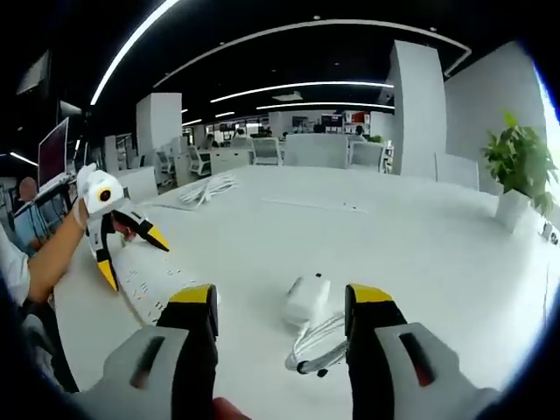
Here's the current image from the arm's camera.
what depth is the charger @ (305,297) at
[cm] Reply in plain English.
The distance from the camera to the charger @ (305,297) is 15.4 cm.
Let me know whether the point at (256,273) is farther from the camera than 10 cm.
yes
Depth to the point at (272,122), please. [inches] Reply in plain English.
The point at (272,122) is at a depth of 176.9 in.
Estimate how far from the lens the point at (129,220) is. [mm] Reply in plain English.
Seen from the camera, the point at (129,220) lies at a depth of 244 mm.
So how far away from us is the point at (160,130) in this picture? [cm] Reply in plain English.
In camera coordinates, the point at (160,130) has a depth of 341.6 cm.
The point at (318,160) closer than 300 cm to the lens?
yes
